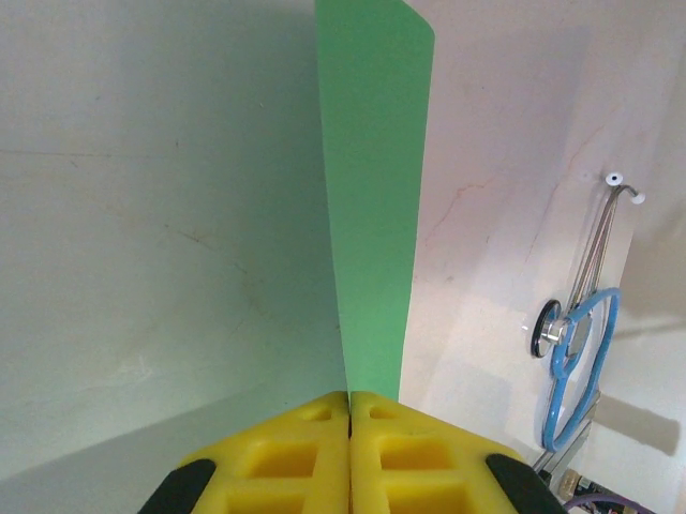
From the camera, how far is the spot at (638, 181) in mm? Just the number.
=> 436
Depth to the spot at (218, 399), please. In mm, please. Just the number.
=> 118
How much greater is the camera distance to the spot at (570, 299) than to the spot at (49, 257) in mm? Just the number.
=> 273
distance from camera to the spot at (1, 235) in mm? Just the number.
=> 75
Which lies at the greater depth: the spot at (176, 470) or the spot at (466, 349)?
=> spot at (466, 349)
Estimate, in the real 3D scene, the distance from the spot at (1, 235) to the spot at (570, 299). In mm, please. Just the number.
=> 379
